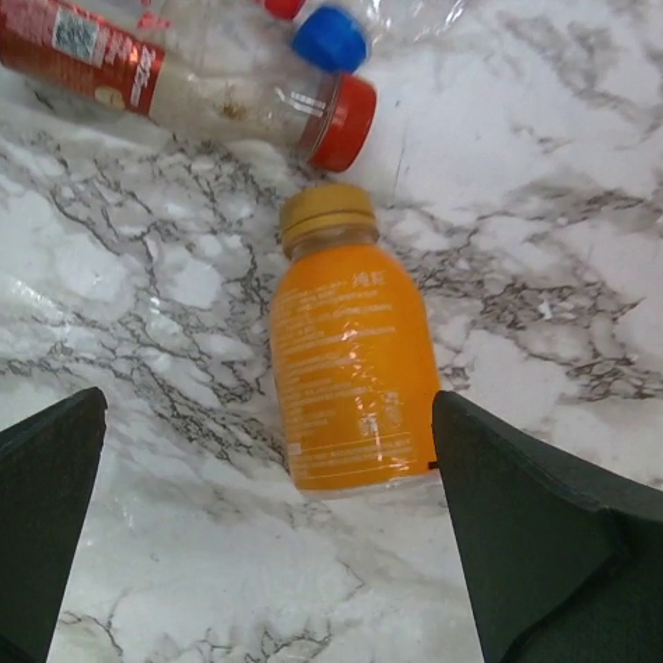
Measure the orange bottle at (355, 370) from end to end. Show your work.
Real size ≈ 11.5 cm
Endpoints: (326, 185), (374, 485)
Size in pixels = sqrt((374 - 326)^2 + (485 - 185)^2) = 304 px
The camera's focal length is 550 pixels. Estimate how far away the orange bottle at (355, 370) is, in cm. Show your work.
Depth = focal length * real size / size in pixels = 550 * 11.5 / 304 = 20.8 cm
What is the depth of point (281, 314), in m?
0.208
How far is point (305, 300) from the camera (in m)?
0.202
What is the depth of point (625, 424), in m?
0.277
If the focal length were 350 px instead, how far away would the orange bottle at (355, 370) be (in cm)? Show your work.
Depth = focal length * real size / size in pixels = 350 * 11.5 / 304 = 13.2 cm
